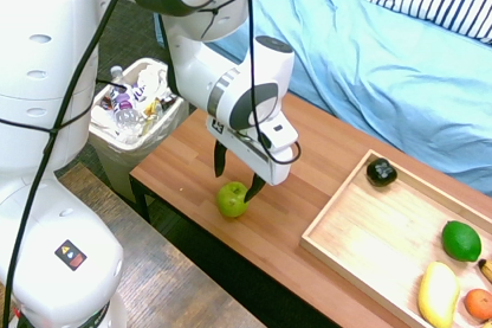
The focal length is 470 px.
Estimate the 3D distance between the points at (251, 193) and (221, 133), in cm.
13.3
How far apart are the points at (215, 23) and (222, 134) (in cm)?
42.1
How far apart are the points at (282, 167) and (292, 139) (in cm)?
5.5
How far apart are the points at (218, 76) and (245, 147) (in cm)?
20.6
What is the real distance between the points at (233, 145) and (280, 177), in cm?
11.7
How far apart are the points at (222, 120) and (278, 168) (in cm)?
16.2
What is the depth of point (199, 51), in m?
0.78
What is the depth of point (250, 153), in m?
0.89
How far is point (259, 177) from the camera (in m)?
0.90
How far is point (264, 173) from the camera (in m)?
0.88
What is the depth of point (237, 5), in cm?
54.6
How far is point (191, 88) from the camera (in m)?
0.77
